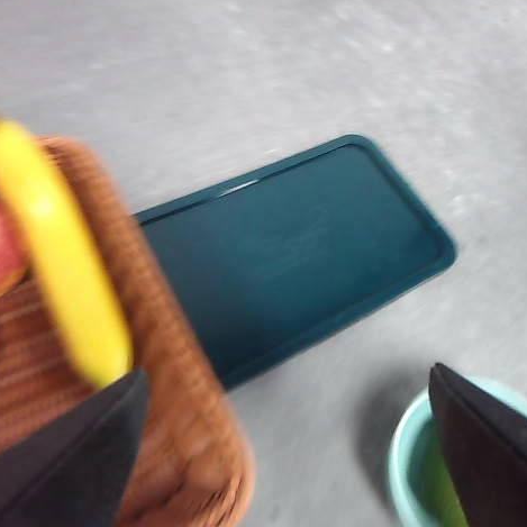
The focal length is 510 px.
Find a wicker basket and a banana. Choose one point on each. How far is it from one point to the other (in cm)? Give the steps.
Wicker basket: pixel (193, 476), depth ≈ 30.6 cm
Banana: pixel (26, 179), depth ≈ 32.8 cm
Offset in the image plane ≈ 21.2 cm
Depth offset = 32.8 - 30.6 = 2.2 cm
Straight-line distance = sqrt(offset in the image plane^2 + depth offset^2) = sqrt(21.2^2 + 2.2^2) = 21.3 cm
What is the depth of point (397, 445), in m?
0.344
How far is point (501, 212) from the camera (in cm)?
49.1
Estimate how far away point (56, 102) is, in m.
0.456
